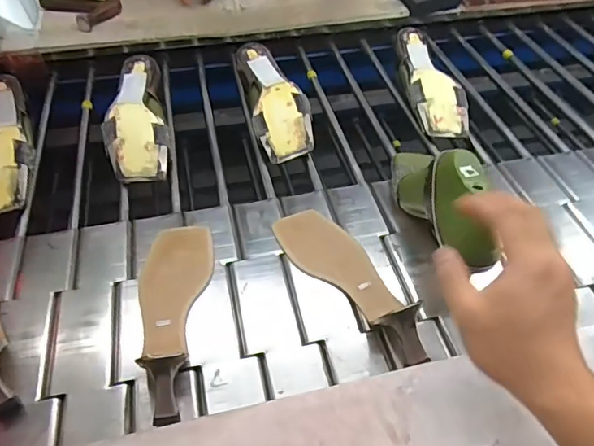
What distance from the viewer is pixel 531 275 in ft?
1.110

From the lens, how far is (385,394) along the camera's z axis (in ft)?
1.415

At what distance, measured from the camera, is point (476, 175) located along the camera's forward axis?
507mm

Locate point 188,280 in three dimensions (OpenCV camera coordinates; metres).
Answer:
(-0.123, 0.065, 0.575)

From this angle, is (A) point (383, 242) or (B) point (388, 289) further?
(A) point (383, 242)

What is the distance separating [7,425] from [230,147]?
789 millimetres

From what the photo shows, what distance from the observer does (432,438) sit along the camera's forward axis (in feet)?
1.333

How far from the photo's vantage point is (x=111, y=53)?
0.949 m

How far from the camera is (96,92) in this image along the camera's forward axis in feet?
2.812

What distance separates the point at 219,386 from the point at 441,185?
307 millimetres

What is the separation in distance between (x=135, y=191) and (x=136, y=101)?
12.86 inches

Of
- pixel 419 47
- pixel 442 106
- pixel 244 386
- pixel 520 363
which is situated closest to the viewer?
pixel 520 363

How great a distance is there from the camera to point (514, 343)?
33.8cm

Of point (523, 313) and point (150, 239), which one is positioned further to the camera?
point (150, 239)

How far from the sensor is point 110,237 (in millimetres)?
621

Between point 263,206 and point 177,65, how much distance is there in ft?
1.465

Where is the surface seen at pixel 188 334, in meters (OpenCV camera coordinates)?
(-0.113, 0.116, 0.528)

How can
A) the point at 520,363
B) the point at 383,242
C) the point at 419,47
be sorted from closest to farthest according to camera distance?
the point at 520,363, the point at 383,242, the point at 419,47

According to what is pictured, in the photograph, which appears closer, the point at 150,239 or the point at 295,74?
the point at 150,239

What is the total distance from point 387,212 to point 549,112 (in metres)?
0.395

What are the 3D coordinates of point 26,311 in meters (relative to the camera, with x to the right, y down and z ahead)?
(-0.292, 0.095, 0.549)

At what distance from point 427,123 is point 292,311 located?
379mm

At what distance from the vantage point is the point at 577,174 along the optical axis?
71.4cm
